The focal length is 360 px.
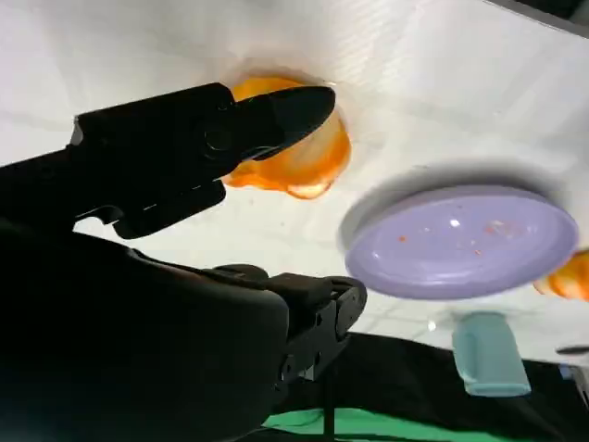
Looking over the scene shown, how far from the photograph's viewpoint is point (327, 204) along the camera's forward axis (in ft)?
1.043

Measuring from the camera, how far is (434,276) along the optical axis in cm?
40.3

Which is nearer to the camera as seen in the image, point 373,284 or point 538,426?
point 373,284

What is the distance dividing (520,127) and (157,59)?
23.8 cm

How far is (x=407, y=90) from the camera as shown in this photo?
0.733ft

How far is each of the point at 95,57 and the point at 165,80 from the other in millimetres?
39

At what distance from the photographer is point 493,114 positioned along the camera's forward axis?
0.779 ft

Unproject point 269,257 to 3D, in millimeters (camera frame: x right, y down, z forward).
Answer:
(-27, 39, 395)

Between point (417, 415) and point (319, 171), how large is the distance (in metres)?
0.751

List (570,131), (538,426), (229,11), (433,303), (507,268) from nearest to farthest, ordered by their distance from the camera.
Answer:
(229,11) → (570,131) → (507,268) → (433,303) → (538,426)

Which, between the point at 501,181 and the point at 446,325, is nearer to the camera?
the point at 501,181

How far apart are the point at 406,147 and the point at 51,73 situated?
0.764 ft

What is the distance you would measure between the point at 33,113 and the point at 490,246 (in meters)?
0.400

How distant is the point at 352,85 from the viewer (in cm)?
22.1

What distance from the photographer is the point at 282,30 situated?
0.640ft

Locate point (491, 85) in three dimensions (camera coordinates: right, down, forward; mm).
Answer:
(120, -83, 221)

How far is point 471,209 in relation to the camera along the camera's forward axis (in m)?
0.315

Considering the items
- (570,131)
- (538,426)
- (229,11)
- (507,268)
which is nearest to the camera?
(229,11)

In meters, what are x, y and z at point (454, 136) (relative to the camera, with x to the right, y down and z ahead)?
(0.111, -0.059, 0.252)

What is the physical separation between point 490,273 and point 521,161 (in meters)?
0.161

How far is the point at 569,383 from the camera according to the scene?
2.871ft

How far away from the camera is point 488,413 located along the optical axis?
80.6 cm

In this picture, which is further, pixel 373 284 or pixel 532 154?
pixel 373 284
